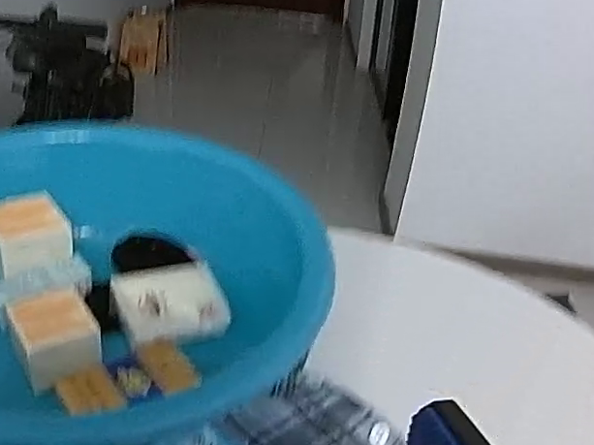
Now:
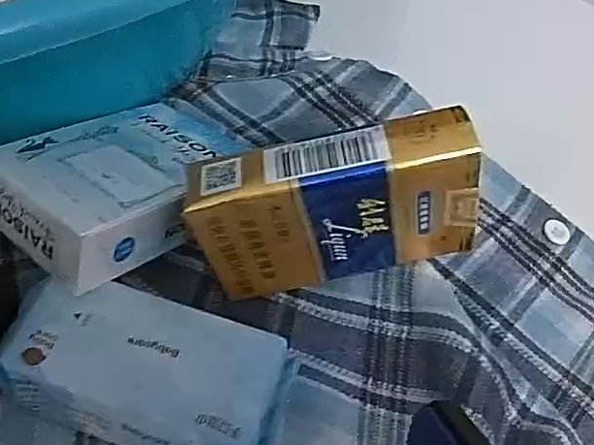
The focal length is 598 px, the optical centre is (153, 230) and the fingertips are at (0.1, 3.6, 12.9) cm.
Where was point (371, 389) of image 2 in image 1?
out of view
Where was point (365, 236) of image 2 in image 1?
out of view
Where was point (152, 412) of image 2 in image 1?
out of view
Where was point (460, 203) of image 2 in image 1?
out of view
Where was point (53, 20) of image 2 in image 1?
[156, 428]
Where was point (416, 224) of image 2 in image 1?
out of view
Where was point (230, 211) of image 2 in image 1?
out of view
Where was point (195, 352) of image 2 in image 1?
out of view
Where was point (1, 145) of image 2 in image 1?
out of view
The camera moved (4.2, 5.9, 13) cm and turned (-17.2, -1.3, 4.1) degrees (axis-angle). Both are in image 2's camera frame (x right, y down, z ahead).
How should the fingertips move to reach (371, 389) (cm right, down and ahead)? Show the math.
In image 1: out of view, so can't triangulate
Estimated depth ≈ 18.0 cm
Right of the camera ≈ 7.1 cm
Down from the camera ≈ 5.2 cm
Offset = (right, down, depth) - fingertips = (7.1, 5.2, 18.0) - (0.1, 3.6, 12.9) = (7.0, 1.6, 5.1) cm
Between the fingers? no
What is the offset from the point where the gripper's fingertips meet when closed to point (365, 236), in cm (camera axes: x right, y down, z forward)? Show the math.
In image 1: out of view, so can't triangulate
Estimated depth ≈ 17.4 cm
Right of the camera ≈ 6.5 cm
Down from the camera ≈ 0.2 cm
Offset = (right, down, depth) - fingertips = (6.5, 0.2, 17.4) - (0.1, 3.6, 12.9) = (6.4, -3.4, 4.5) cm
Between the fingers? no
